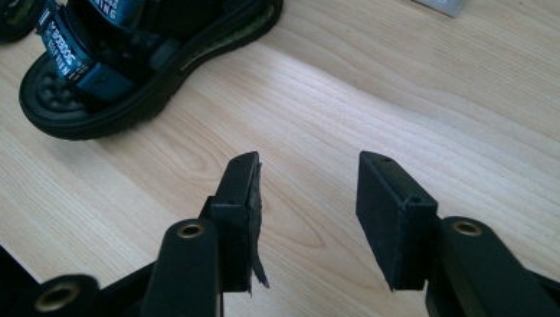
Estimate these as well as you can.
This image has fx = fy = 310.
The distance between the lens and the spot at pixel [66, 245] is 8.0 inches.
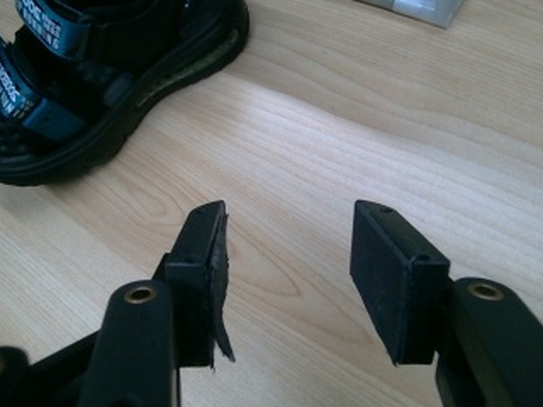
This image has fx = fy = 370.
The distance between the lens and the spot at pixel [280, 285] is 7.5 inches.
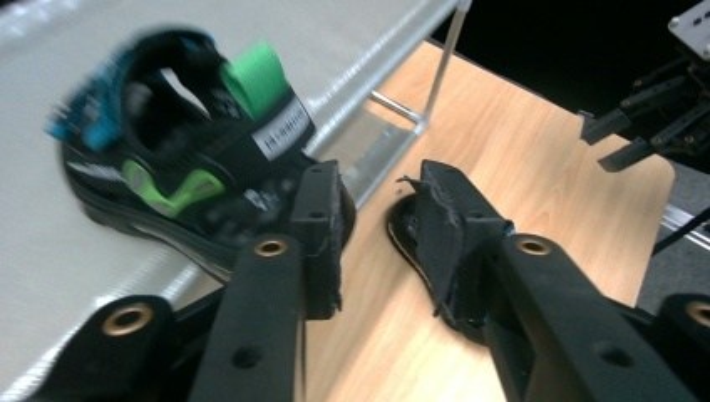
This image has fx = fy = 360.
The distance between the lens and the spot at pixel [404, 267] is 15.3 inches.
